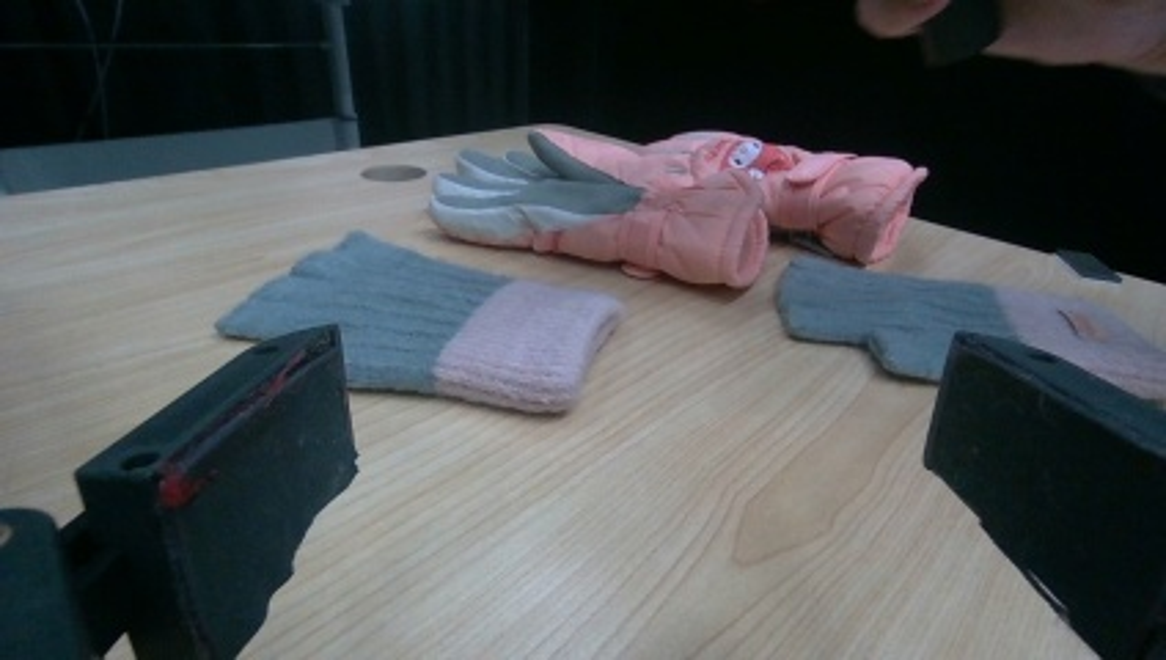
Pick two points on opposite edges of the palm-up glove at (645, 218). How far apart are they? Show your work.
Physical size ≈ 18.8 cm
Edge pixels: (437, 195), (764, 232)
Size in pixels = sqrt((764 - 437)^2 + (232 - 195)^2) = 329 px
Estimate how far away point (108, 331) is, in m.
0.245
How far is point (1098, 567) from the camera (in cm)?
6.3
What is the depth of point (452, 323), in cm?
24.1
